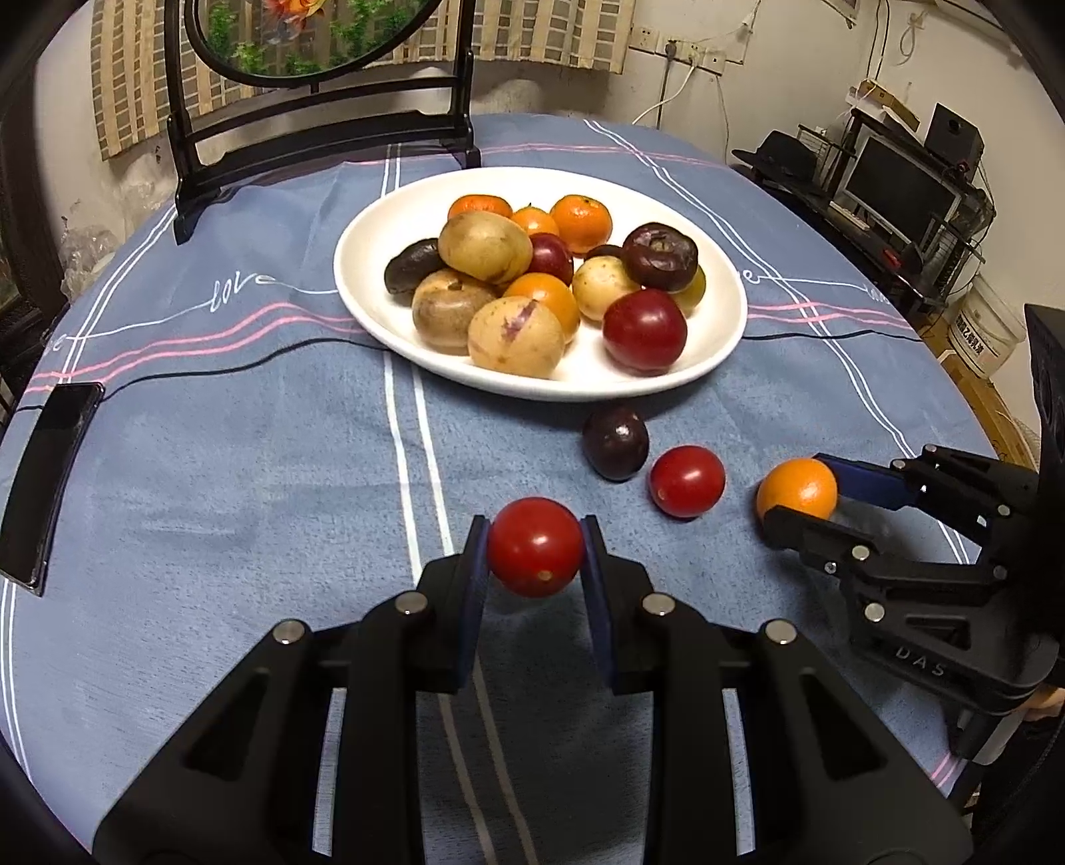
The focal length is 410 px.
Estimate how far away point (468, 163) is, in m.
0.378
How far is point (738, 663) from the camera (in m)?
0.062
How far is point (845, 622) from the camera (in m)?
0.133
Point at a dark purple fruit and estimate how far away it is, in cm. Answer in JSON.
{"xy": [616, 443], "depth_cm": 16.2}
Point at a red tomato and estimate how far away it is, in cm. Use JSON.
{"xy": [536, 556], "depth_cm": 9.9}
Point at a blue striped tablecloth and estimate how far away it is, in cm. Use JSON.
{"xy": [233, 466], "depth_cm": 15.3}
